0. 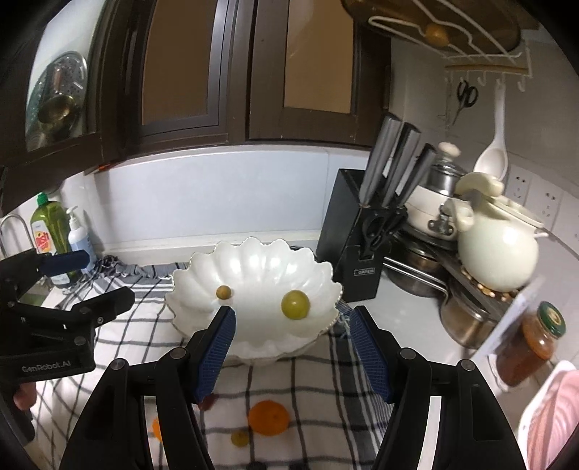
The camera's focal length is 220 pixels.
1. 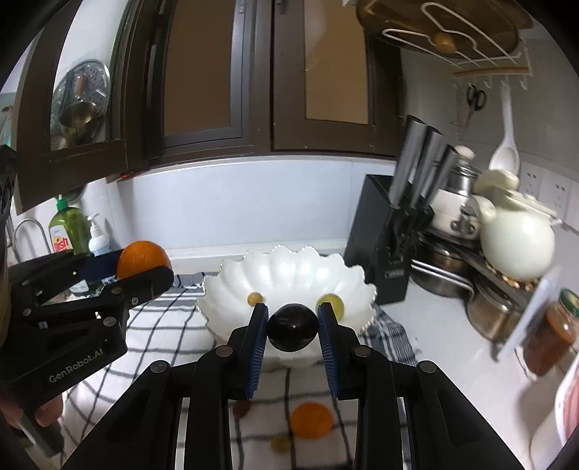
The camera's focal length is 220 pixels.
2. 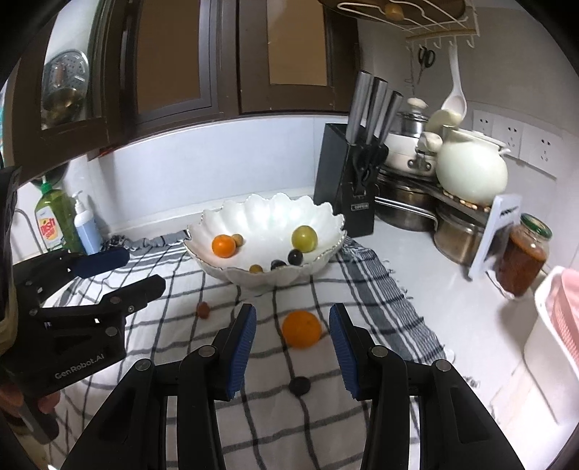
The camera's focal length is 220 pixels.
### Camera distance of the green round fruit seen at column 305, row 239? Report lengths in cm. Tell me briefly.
About 38.4cm from the camera.

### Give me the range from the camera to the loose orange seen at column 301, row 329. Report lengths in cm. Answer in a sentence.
That's 23.4cm.

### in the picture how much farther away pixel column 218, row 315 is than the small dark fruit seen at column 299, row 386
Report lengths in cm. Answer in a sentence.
That's about 9.6cm.

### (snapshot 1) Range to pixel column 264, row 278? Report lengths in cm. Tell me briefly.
Roughly 44.1cm from the viewpoint.

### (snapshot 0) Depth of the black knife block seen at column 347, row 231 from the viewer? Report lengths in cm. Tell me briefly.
About 33.1cm from the camera.

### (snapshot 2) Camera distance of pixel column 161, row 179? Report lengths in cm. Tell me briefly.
Looks like 44.1cm.

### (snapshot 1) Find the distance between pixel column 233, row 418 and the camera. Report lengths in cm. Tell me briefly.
About 20.2cm.

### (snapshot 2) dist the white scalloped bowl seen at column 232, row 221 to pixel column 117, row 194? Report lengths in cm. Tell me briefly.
Roughly 31.5cm.

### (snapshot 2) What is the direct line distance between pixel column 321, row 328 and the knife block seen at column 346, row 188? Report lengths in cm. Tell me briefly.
~27.1cm

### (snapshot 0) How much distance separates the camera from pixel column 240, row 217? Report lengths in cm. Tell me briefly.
Somewhere near 47.7cm.

